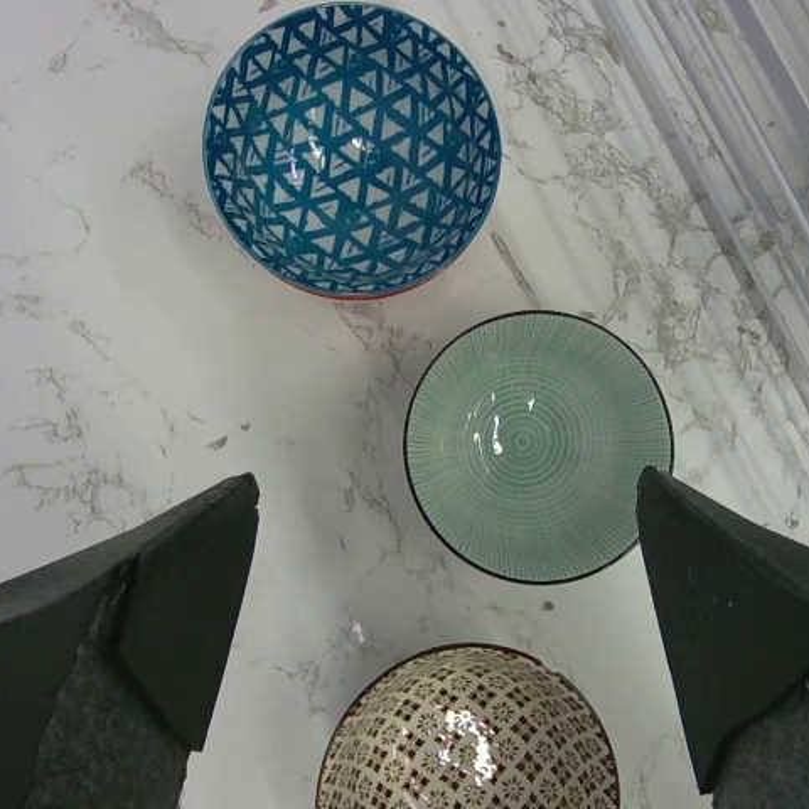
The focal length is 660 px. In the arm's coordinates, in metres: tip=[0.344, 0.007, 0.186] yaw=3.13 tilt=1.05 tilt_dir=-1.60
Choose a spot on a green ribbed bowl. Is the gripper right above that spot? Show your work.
Green ribbed bowl: at (538, 420)
Spot straight below the gripper: (438, 502)
Offset right in the image ~ 0.049 m
Offset up in the image ~ 0.040 m
Image right, in the arm's axes = (cos(yaw), sin(yaw)) = (cos(3.13), sin(3.13)) = (-1.000, 0.012)
Image up, in the arm's axes = (-sin(yaw), cos(yaw)) = (-0.012, -1.000)
Move = offset right * image right + offset up * image up = 0.049 * (-1.000, 0.012) + 0.040 * (-0.012, -1.000) = (-0.049, -0.039) m
Target = tip + move = (0.344, 0.007) + (-0.049, -0.039) = (0.295, -0.032) m
Distance to move = sqrt((-0.049)**2 + (-0.039)**2) = 0.063 m
Lined up (within 0.02 m)? 0.063 >= 0.02, so no
